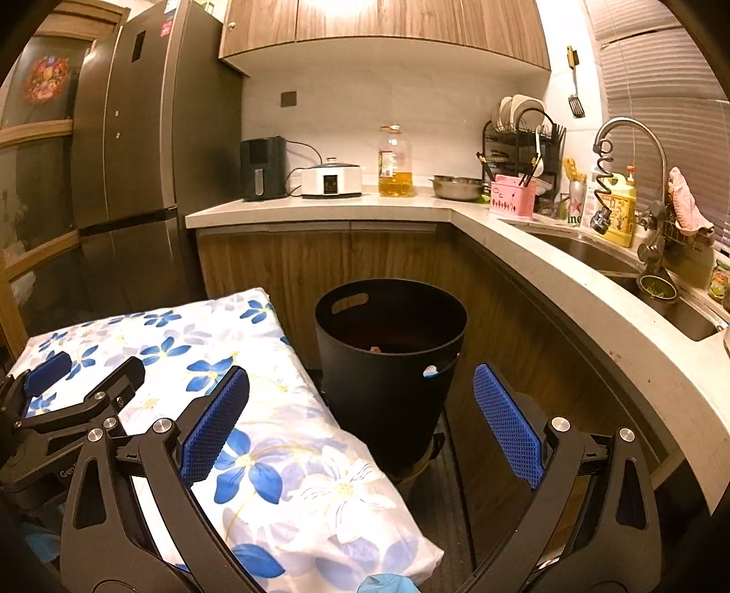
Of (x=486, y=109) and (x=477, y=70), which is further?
(x=486, y=109)

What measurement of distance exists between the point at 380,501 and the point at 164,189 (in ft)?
3.40

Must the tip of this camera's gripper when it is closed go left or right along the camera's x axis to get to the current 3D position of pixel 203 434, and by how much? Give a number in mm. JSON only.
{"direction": "left", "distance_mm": 51}

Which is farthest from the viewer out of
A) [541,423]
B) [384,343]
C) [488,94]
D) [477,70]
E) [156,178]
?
[488,94]

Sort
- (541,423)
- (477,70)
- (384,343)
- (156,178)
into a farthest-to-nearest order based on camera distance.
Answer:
(477,70) → (156,178) → (384,343) → (541,423)

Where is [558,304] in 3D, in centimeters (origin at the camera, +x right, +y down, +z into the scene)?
(26.9, 1.9, 30.9)

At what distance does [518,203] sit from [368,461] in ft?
2.64

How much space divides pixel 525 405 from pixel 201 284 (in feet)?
3.87

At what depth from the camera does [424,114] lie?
1.20 m

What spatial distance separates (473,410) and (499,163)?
3.788ft

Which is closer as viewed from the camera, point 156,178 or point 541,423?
point 541,423

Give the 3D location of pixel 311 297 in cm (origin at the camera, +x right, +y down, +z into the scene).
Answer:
(-18.3, 2.4, 101.7)

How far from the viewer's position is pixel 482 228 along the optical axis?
0.59 meters

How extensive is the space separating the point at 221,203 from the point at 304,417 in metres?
1.18

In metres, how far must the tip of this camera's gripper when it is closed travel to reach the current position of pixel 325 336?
0.22

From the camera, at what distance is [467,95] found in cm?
113.0

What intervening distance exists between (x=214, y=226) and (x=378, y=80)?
1.08 metres

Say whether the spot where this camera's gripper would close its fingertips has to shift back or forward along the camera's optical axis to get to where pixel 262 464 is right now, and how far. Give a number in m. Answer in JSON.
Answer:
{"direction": "forward", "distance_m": 0.102}

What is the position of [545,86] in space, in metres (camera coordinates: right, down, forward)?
(0.879, -0.971, 0.826)

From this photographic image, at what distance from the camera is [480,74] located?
1043 millimetres

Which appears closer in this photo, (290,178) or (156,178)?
(156,178)

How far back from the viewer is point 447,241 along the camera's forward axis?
3.007 ft

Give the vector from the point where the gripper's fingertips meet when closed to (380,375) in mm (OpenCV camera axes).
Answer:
(21, 62, 183)

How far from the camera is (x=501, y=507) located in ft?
1.29

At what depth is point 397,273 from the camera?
0.97m

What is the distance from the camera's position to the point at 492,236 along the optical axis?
0.54 metres

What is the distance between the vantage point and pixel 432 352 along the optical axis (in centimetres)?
30.3
